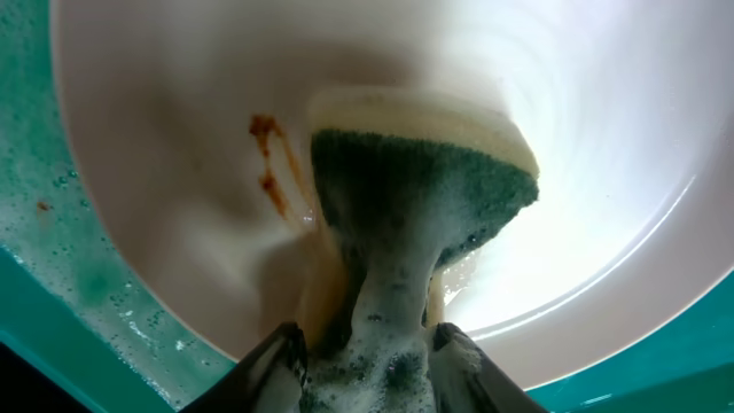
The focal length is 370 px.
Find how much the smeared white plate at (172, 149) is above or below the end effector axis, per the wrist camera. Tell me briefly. 4.1 cm up.
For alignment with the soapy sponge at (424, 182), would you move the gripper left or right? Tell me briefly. right
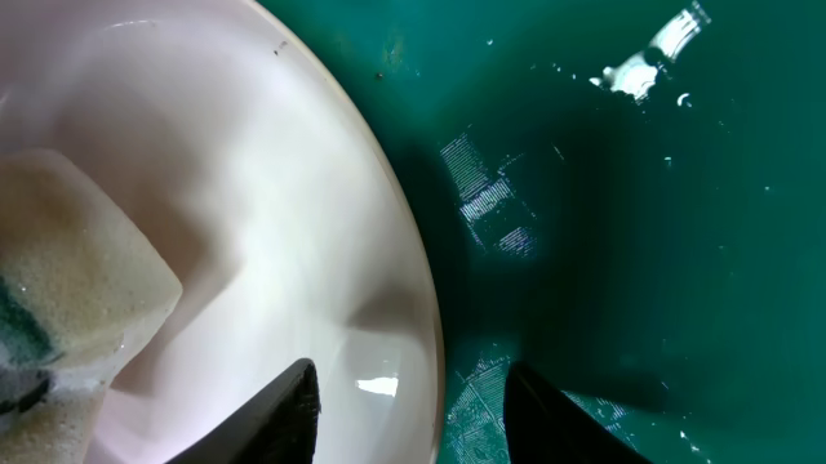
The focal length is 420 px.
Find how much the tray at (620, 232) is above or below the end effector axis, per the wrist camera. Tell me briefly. 3.3 cm up.
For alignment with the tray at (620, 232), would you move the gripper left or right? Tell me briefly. right
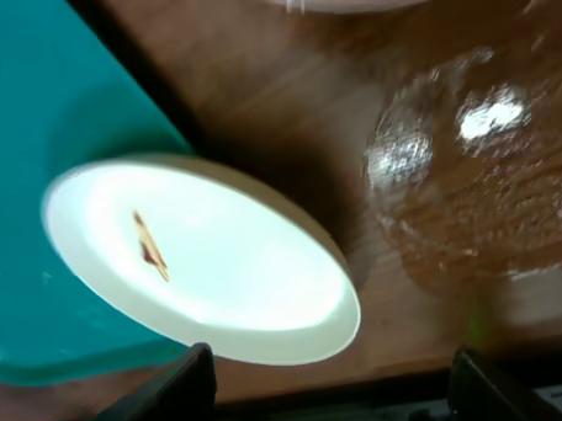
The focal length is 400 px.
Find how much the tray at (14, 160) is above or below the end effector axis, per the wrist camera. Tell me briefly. 0.8 cm up.
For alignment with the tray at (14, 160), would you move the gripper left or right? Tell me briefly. left
